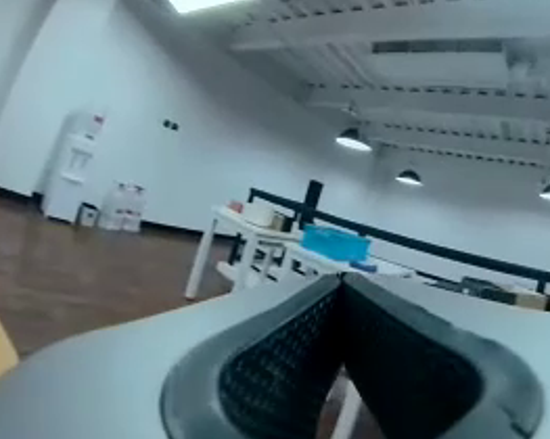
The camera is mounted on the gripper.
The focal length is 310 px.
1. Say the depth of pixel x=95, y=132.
Approximately 305.2 centimetres.
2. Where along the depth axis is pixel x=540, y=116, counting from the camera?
Approximately 276.6 centimetres.
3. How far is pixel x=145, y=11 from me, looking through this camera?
Approximately 311.6 centimetres.
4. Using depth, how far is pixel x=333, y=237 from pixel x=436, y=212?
Approximately 443.0 centimetres.
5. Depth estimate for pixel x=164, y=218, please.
Approximately 431.8 centimetres.
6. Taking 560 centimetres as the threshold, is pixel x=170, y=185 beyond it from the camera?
Nope.
